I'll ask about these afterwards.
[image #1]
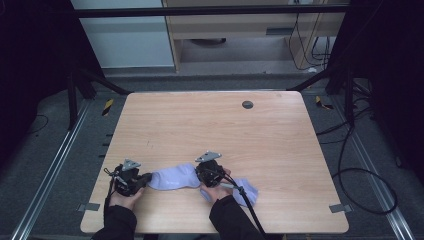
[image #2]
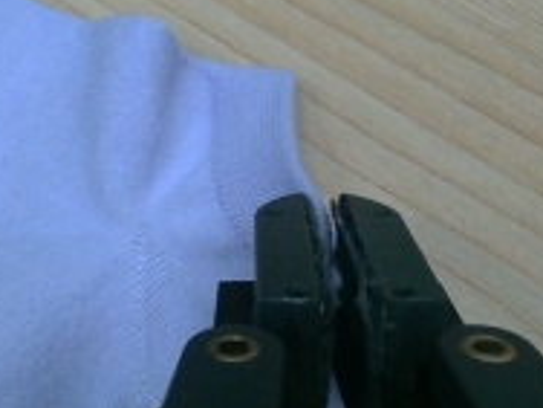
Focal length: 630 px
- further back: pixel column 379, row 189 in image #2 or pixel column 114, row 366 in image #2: pixel column 379, row 189 in image #2
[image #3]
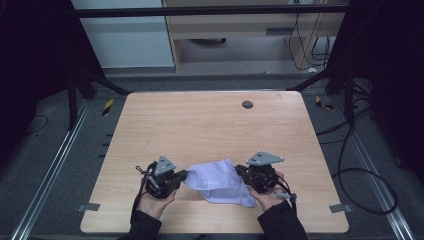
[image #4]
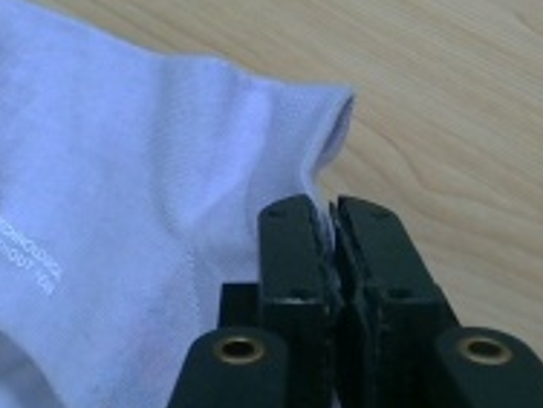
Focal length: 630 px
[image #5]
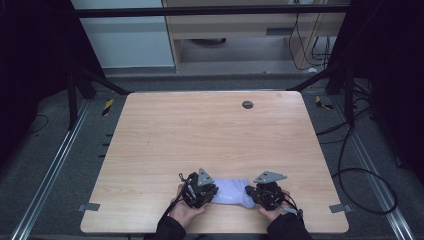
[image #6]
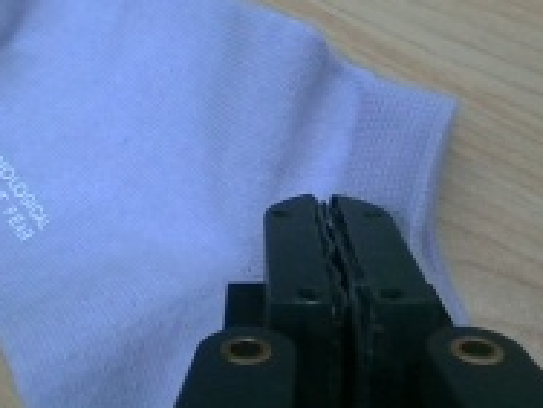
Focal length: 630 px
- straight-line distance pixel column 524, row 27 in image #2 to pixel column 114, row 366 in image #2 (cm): 11
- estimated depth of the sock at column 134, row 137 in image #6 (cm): 12
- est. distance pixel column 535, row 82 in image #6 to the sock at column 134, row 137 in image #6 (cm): 8
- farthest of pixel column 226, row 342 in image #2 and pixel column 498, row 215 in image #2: pixel column 498, row 215 in image #2
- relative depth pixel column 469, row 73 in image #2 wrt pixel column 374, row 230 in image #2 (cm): 5
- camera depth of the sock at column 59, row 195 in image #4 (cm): 16
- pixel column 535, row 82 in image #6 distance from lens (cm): 13
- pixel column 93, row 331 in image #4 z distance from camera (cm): 13
